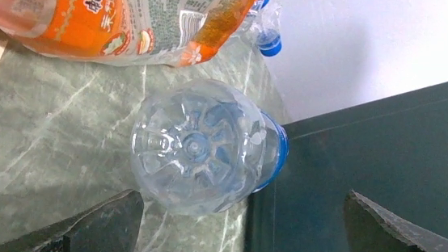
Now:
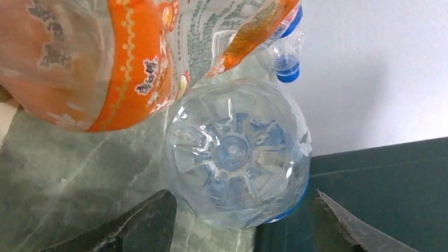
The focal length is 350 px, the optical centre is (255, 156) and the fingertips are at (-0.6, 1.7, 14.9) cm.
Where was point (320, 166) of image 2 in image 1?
[308, 126]
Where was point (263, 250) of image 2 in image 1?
[255, 208]
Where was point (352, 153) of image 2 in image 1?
[341, 111]
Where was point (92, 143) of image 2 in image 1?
[74, 87]
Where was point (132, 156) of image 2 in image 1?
[112, 104]
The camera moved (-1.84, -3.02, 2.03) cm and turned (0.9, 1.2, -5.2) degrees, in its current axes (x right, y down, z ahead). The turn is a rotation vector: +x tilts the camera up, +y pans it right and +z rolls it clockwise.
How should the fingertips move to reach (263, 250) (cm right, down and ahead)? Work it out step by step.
Same point in image 1: (255, 208)
Lens distortion: small
Corrected for the turn = (255, 208) rotated by (-0.9, -1.2, 5.2) degrees = (243, 213)
Shift in y = 213 - 250 = -37 px
Pixels from centre = 213 - 156 = 57 px
Depth = (focal length * move down - pixels from centre * move ahead) / shift = (350 * (-3.02) - 57 * 2.03) / (-37) = (-1057 - 115.71) / (-37) = -1172.71 / (-37) = 31.7 cm
Right of the camera = (x - centre x) * depth / focal length = (263 - 255) * 31.7 / 350 = 0.7 cm
Down from the camera = (y - centre y) * depth / focal length = (250 - 156) * 31.7 / 350 = 8.5 cm
From the fingertips = (right, down, depth) - fingertips = (0.7, 8.5, 31.7) - (-0.6, 1.7, 14.9) = (1.3, 6.8, 16.8) cm
Between the fingers? no
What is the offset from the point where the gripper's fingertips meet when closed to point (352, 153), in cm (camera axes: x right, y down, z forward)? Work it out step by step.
Same point in image 1: (341, 111)
Lens distortion: small
Corrected for the turn = (341, 111) rotated by (-0.9, -1.2, 5.2) degrees = (337, 124)
Shift in y = 124 - 153 = -29 px
Pixels from centre = 124 - 156 = -32 px
Depth = (focal length * move down - pixels from centre * move ahead) / shift = (350 * (-3.02) - (-32) * 2.03) / (-29) = (-1057 - (-64.96)) / (-29) = -992.04 / (-29) = 34.2 cm
Right of the camera = (x - centre x) * depth / focal length = (352 - 255) * 34.2 / 350 = 9.5 cm
Down from the camera = (y - centre y) * depth / focal length = (153 - 156) * 34.2 / 350 = -0.3 cm
From the fingertips = (right, down, depth) - fingertips = (9.5, -0.3, 34.2) - (-0.6, 1.7, 14.9) = (10.1, -2.0, 19.3) cm
Between the fingers? no
